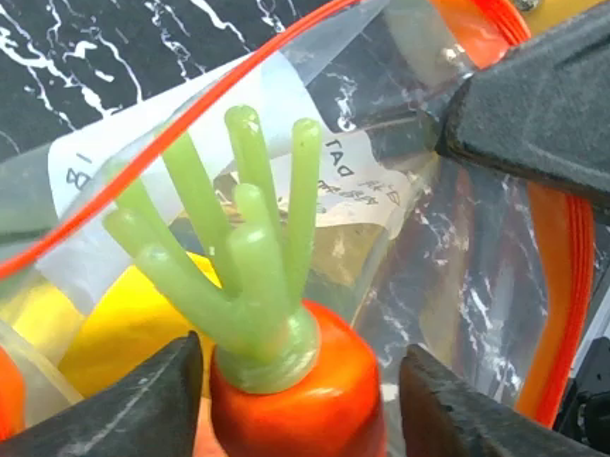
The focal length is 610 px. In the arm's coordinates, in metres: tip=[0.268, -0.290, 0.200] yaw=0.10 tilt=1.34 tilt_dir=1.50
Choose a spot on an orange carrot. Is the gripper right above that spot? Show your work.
Orange carrot: pixel (301, 433)
Going straight down, the gripper lands at: (78, 450)
Offset right in the image ≈ -0.011 m, ignoring height (the point only appears right of the landing spot because of the viewpoint)
Offset up in the image ≈ -0.022 m, ignoring height (the point only appears above the landing spot because of the viewpoint)
Image right, in the arm's axes = (cos(yaw), sin(yaw)) = (cos(0.10), sin(0.10)) = (0.995, 0.100)
Image up, in the arm's axes = (-sin(yaw), cos(yaw)) = (-0.100, 0.995)
Move = offset right × image right + offset up × image up = -0.011 × (0.995, 0.100) + (-0.022) × (-0.100, 0.995) = (-0.009, -0.023) m
Goal = tip + move = (0.268, -0.290) + (-0.009, -0.023) = (0.259, -0.313) m
Length of the move = √((-0.009)² + (-0.023)²) = 0.025 m
Lined up (within 0.02 m)? 0.025 ≥ 0.02, so no
